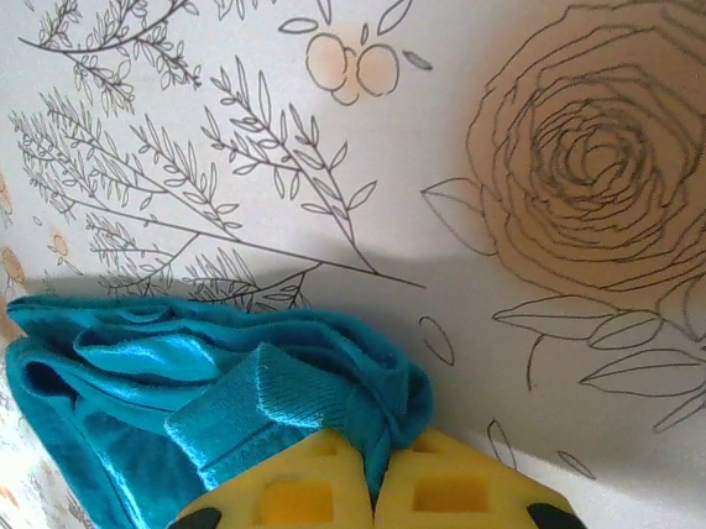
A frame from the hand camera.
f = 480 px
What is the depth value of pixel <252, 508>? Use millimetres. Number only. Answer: 64
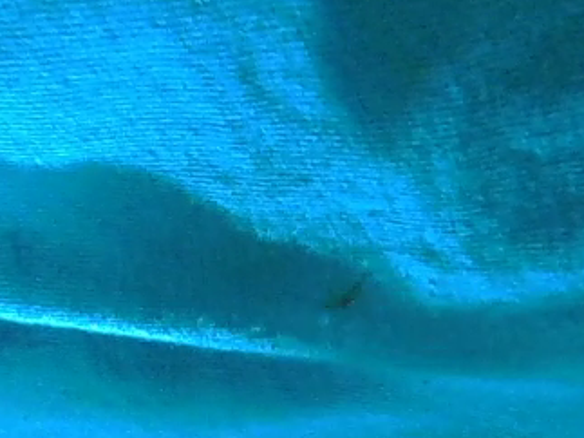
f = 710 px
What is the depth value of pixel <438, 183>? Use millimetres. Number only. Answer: 73
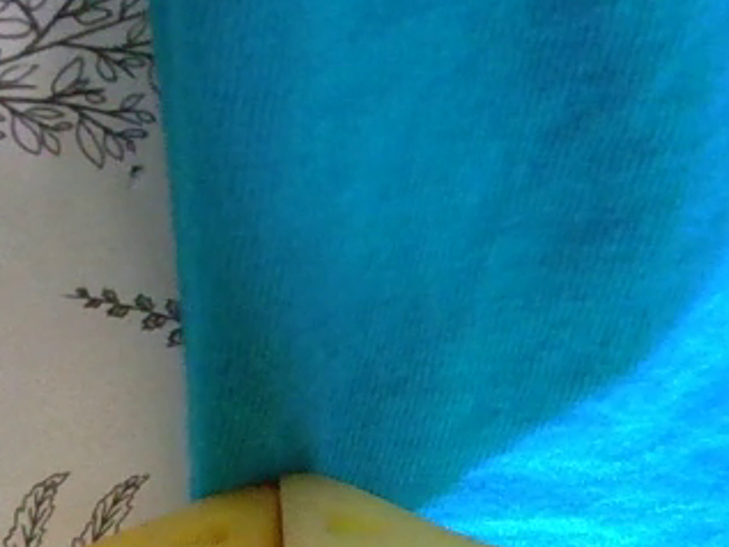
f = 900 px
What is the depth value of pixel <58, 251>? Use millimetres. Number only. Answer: 75
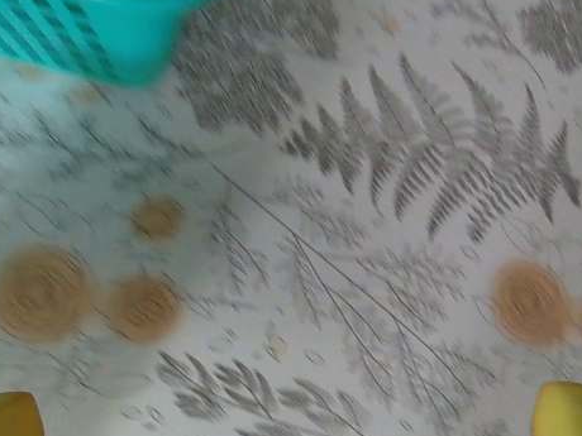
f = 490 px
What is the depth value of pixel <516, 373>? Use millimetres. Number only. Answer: 219
